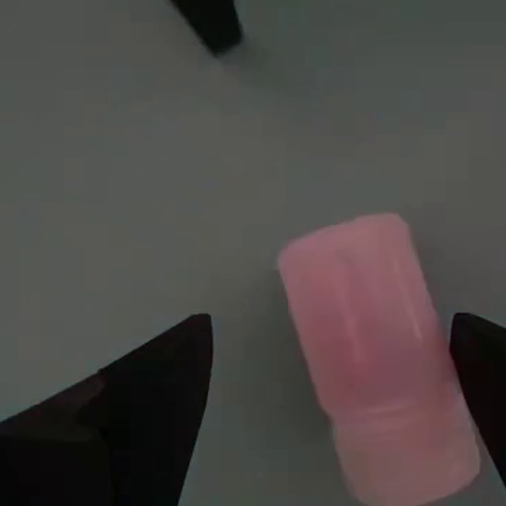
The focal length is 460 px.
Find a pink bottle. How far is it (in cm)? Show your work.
Position in the image: (375, 353)
Edges: (314, 386), (448, 342)
Size in the image = √((448 − 314)² + (386 − 342)²) = 141 px
Physical size ≈ 3.0 cm
Distance = focal length × physical size / size in the image = 460 × 3.0 / 141 = 9.8 cm
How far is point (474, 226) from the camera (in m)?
0.132
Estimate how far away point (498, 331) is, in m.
0.094
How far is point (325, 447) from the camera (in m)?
0.128
